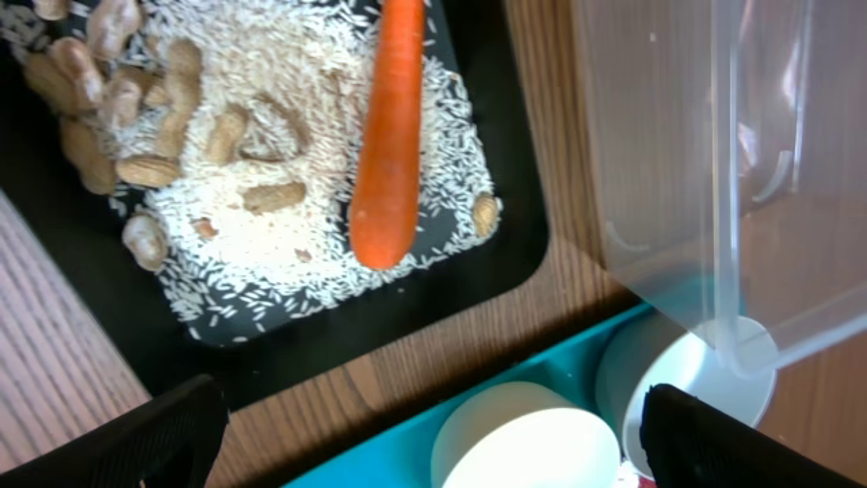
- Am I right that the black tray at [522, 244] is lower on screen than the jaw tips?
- No.
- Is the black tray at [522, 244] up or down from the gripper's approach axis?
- In the gripper frame, pointing straight at the black tray at [522, 244] requires the gripper to move down.
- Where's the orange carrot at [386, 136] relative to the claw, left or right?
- Left.
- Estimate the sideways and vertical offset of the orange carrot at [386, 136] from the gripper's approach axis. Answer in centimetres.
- The gripper should go 2.0 centimetres to the left and 3.2 centimetres up.
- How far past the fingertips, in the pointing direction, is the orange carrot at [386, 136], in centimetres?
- The orange carrot at [386, 136]: 11.6 centimetres.
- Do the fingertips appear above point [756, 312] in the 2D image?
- No.
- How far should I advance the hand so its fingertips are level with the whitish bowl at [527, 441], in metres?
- The whitish bowl at [527, 441] is 0.096 metres ahead.
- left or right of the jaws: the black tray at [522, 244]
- My answer: right.
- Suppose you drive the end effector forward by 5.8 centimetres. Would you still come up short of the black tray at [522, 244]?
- Yes.
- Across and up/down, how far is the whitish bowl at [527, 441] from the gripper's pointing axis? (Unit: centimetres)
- The alignment correction needed for the whitish bowl at [527, 441] in the gripper's own frame is 5.1 centimetres to the right and 12.8 centimetres down.
